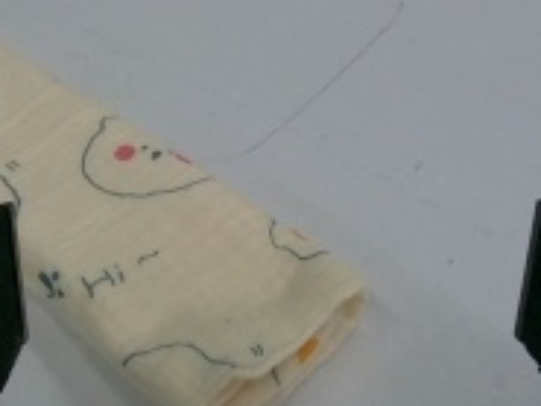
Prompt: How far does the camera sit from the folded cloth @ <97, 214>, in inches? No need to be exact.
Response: I'd estimate 8 inches.

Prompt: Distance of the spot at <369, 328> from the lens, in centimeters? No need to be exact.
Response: Roughly 20 centimeters from the viewpoint.

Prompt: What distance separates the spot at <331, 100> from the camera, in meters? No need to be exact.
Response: Roughly 0.27 meters.

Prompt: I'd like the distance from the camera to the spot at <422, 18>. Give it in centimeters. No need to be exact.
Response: Approximately 30 centimeters.

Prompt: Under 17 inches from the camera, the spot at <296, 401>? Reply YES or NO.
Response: YES

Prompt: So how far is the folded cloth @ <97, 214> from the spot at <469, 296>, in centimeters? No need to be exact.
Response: Somewhere around 12 centimeters.

